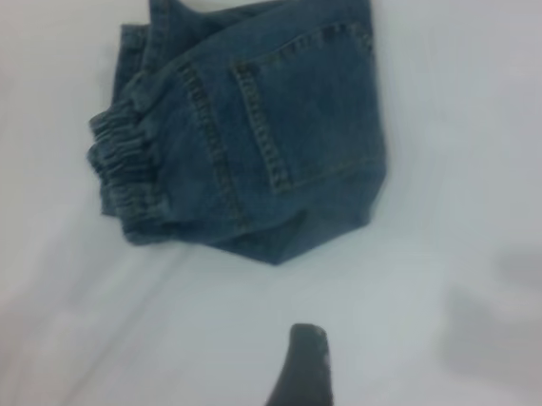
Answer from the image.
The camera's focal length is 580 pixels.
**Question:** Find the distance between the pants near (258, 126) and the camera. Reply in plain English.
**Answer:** About 49.9 centimeters.

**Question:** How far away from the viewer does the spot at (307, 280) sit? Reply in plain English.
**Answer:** The camera is 51.9 centimeters from the spot at (307, 280).

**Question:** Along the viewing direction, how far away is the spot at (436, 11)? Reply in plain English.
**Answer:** It's roughly 51.1 centimeters from the lens.

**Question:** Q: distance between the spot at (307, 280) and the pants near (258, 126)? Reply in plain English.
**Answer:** Straight line: 14.4 centimeters.

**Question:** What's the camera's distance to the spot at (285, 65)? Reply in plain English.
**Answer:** It's roughly 50.2 centimeters from the lens.

